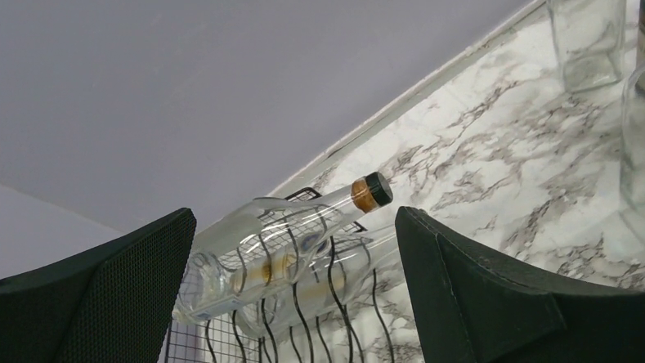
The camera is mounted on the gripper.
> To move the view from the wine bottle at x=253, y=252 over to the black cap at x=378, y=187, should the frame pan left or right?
right
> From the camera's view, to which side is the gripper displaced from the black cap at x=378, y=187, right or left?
left
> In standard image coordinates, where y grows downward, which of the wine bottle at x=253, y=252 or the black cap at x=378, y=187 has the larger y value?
the wine bottle
